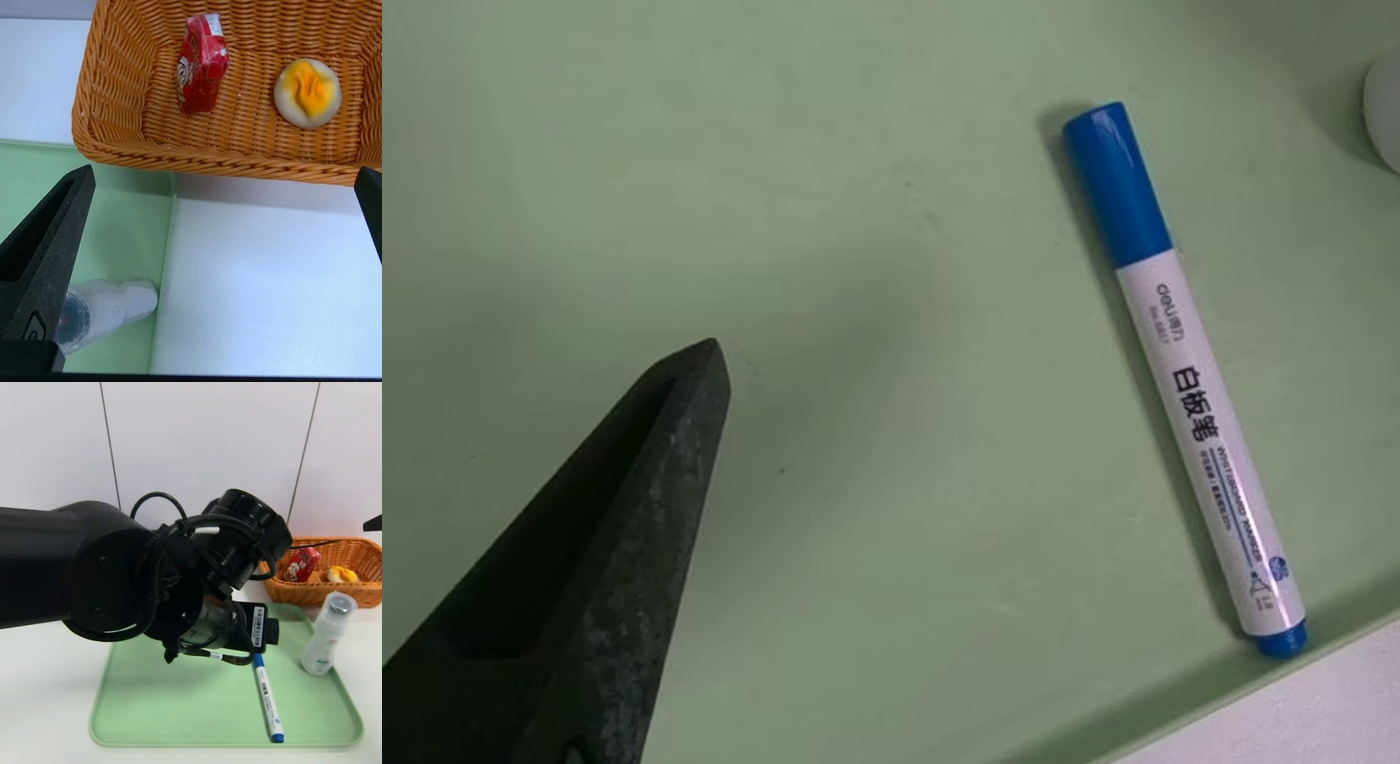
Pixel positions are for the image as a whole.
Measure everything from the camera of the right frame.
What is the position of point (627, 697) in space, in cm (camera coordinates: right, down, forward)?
(-2.5, 3.0, 9.0)

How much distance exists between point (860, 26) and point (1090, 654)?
0.548 feet

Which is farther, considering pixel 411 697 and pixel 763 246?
pixel 763 246

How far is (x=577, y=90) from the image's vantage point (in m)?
0.225

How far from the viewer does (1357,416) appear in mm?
240

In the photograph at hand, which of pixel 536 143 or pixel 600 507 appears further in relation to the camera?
pixel 536 143

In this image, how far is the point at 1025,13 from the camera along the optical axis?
0.233 m

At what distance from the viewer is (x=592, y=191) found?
225 mm

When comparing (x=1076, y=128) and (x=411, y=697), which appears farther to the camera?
(x=1076, y=128)

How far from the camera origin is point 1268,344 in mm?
238

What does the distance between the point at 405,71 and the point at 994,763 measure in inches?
8.42

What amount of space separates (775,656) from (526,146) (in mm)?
132

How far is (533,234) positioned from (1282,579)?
7.76 inches

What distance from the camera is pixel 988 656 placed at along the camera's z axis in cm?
23.2

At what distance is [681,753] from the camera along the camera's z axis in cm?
22.6

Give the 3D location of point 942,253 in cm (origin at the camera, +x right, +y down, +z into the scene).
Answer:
(1.3, -3.2, 23.1)

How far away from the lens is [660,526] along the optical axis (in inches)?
3.99
